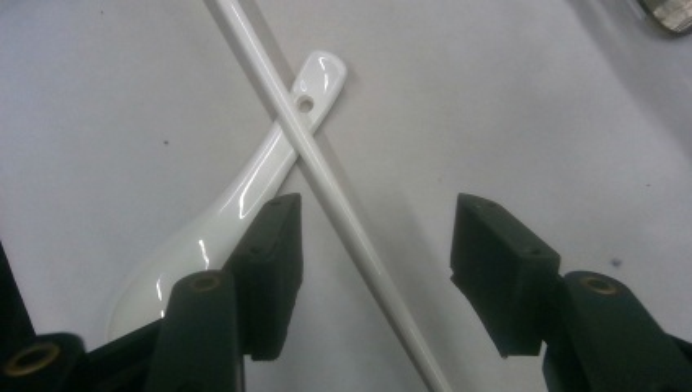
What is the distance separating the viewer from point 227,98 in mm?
139

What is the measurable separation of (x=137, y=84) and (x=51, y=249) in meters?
0.070

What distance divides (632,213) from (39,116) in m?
0.230

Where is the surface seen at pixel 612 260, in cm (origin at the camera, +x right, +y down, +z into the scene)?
(9.8, 2.3, 12.9)

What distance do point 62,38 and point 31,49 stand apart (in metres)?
0.013

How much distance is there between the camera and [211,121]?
0.452 ft

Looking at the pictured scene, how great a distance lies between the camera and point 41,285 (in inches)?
5.05

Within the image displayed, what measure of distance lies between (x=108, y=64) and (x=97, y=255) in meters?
0.076

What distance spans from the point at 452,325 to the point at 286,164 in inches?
3.29

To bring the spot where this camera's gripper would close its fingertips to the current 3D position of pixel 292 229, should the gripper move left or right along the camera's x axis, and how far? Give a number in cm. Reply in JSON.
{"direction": "left", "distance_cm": 2.2}

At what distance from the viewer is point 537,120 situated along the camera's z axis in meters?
0.137

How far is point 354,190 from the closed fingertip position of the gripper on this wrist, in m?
0.023

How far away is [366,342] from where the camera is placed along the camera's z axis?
0.125m

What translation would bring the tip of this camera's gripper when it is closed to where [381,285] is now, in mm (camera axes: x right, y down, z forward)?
(4, 25, 16)

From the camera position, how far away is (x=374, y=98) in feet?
0.455

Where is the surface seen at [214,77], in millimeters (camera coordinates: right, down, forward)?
(-52, -47, 140)

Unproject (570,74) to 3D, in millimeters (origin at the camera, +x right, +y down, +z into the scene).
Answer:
(89, -48, 139)

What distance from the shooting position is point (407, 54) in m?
0.141

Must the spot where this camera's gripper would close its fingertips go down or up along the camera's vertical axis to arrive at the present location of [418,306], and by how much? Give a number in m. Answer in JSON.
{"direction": "down", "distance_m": 0.033}

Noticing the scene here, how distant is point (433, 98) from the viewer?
0.138 m

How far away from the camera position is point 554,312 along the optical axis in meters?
0.064

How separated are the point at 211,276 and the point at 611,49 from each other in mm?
168
